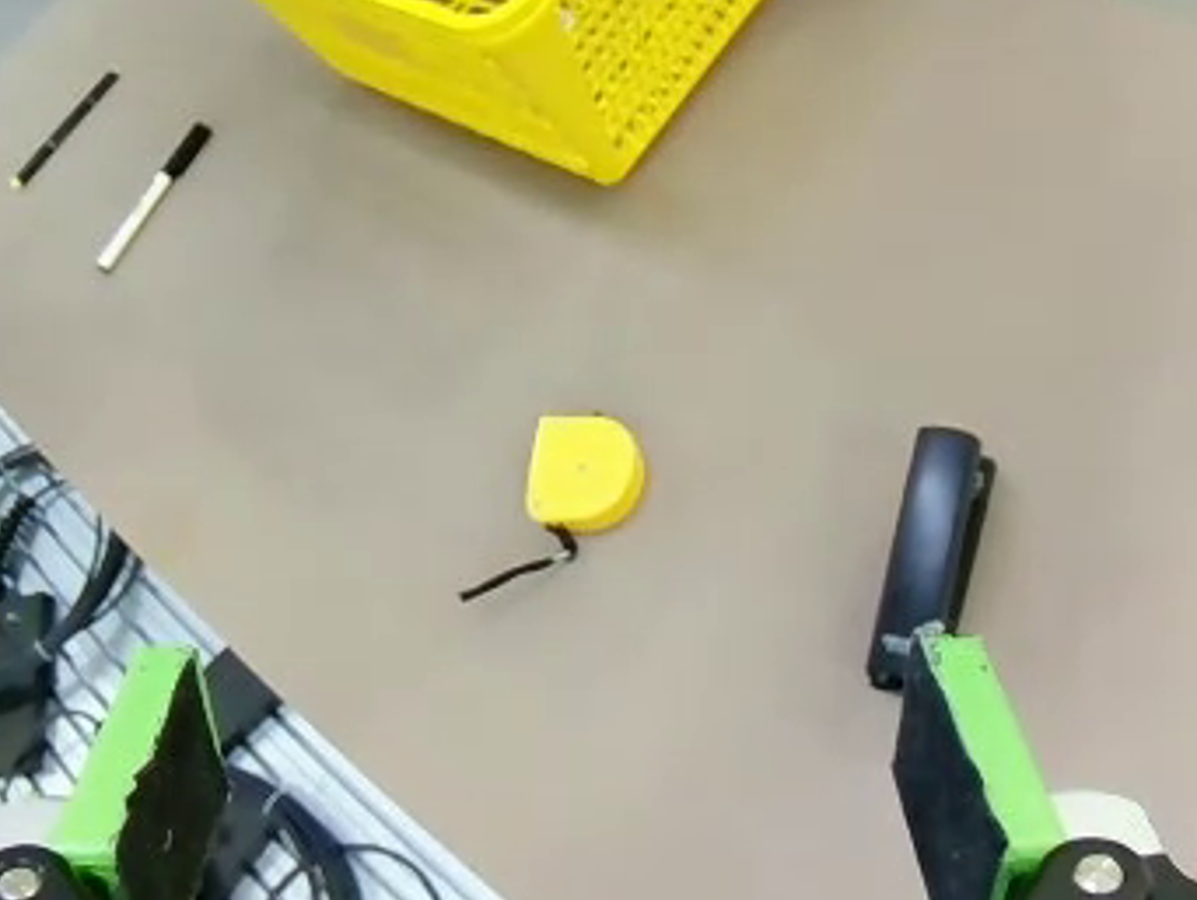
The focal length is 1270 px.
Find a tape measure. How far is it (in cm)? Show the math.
Location: (582, 471)
Edge pixels: (586, 414), (586, 534)
Apparent size = 534 - 414 = 120 px
True size: about 6.3 cm
Distance = focal length * true size / apparent size = 1270 * 6.3 / 120 = 66.7 cm
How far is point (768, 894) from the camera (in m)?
0.513
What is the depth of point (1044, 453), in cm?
57.2
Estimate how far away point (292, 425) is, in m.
0.764
